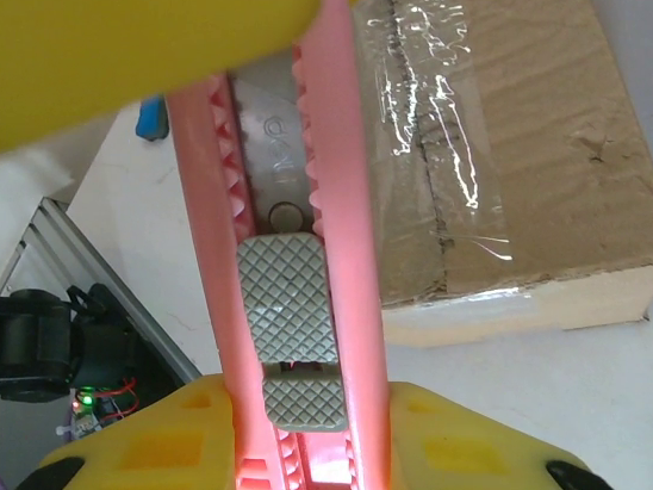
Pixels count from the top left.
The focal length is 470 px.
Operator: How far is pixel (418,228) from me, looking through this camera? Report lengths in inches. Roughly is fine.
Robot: 7 inches.
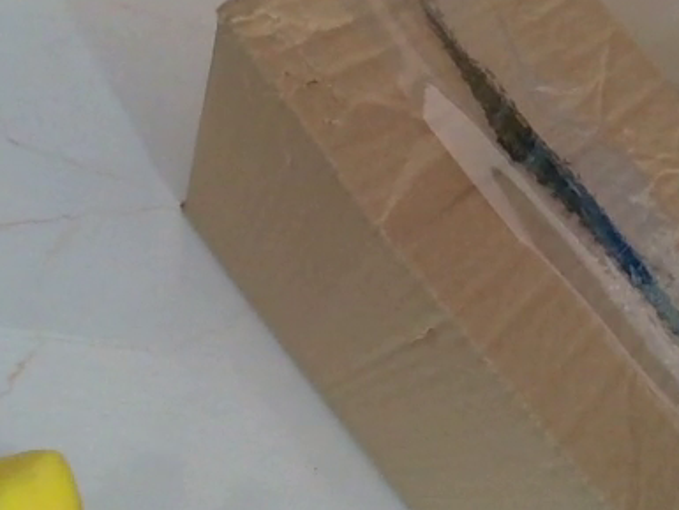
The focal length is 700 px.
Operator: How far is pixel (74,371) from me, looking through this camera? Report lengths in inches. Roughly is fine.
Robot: 13 inches.
